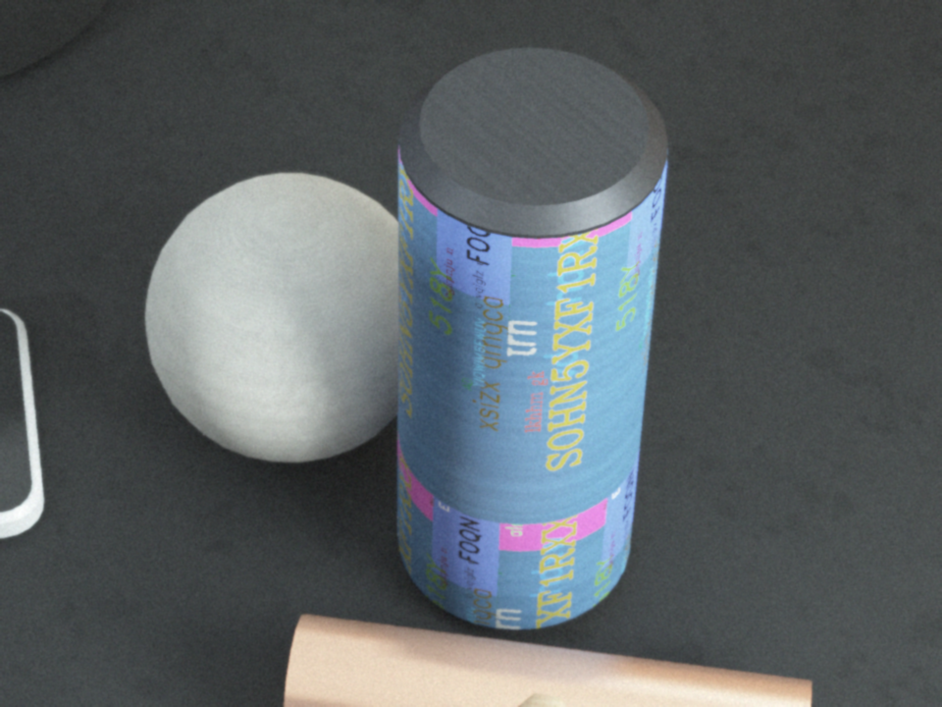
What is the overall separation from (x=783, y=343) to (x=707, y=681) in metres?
0.127

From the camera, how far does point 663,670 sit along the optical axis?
1.989 feet

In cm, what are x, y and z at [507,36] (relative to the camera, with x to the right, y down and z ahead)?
(1.0, -8.6, 77.8)

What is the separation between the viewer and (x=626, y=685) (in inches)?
23.70

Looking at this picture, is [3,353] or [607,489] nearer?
[607,489]

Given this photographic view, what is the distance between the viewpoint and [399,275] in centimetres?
58.5

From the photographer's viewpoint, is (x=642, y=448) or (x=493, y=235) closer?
(x=493, y=235)

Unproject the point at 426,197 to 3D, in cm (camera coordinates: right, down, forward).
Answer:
(-0.9, -3.0, 55.2)

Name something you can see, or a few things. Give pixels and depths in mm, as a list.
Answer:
- ball [280, 317]: 628 mm

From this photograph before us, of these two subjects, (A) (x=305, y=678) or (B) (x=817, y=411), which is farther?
(B) (x=817, y=411)

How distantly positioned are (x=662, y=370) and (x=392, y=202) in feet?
0.288

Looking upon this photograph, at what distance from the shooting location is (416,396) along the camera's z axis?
0.598 meters

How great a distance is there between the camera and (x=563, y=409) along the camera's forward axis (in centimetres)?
58.4

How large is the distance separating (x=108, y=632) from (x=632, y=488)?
0.122 metres

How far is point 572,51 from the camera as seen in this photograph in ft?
2.542

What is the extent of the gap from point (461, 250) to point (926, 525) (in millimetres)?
167

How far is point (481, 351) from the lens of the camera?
572mm

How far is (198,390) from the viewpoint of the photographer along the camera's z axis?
64.0 centimetres
